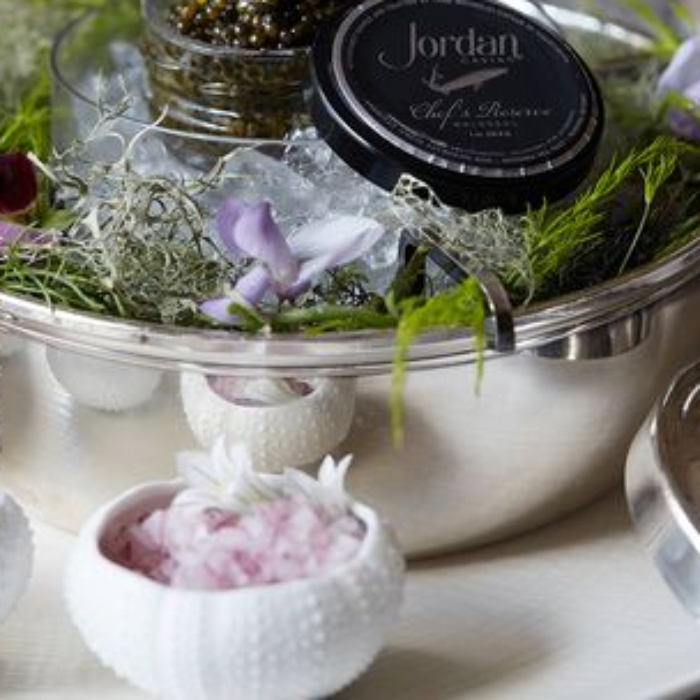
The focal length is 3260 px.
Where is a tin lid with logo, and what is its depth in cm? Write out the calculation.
Location: (457, 97)
Opposite edges: (314, 54), (599, 141)
Span in the image = √((599 - 314)² + (141 - 54)²) = 298 px
True span ≈ 7.3 cm
Depth = focal length · true span / span in the image = 3260 · 7.3 / 298 = 79.9 cm
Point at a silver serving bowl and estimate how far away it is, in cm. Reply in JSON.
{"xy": [169, 399], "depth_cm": 77.0}
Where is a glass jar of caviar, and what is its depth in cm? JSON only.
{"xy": [242, 35], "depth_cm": 82.3}
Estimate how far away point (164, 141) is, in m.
0.819
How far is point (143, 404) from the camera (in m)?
0.775
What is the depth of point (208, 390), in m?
0.765
